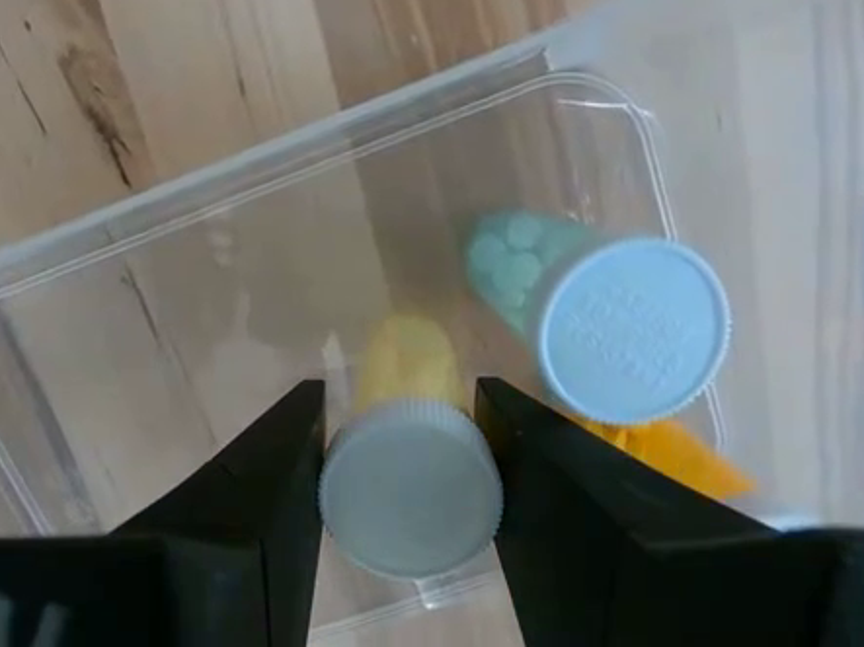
To grasp the white cap seen at (410, 501), the gripper must open about 2.4 cm.
